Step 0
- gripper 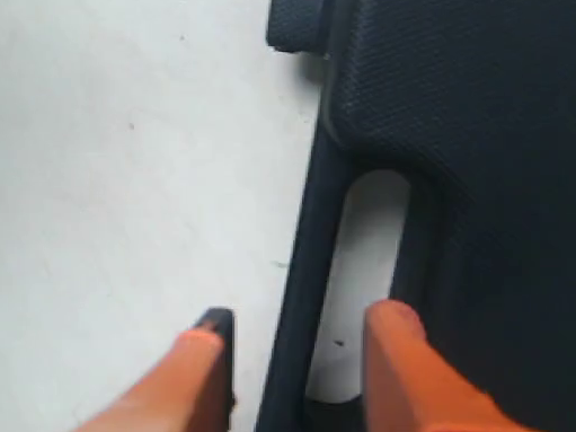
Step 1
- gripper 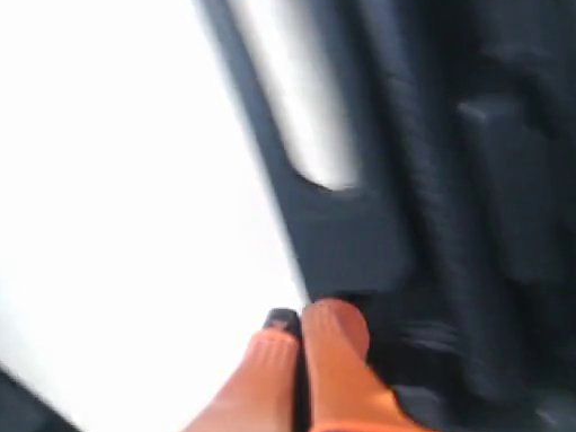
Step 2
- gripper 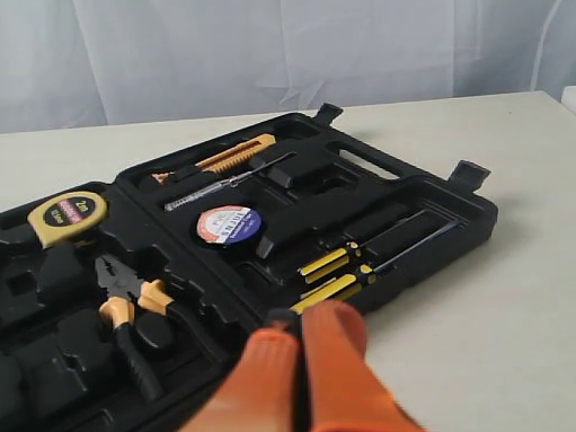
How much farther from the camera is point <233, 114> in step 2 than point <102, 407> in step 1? 45.2 cm
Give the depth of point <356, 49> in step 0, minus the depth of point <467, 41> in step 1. 2.8 cm
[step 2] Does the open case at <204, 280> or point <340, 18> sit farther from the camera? point <340, 18>
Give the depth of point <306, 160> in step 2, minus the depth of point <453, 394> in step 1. 37.4 cm
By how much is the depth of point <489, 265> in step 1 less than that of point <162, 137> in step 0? 7.6 cm
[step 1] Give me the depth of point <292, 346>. roughly 9.7 cm
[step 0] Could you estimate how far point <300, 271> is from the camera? roughly 16.6 cm
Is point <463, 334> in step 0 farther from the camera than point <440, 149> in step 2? nope
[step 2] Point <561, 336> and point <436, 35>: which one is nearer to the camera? point <561, 336>
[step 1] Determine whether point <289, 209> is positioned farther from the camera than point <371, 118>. yep
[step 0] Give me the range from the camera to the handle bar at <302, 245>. roughly 16.5 cm
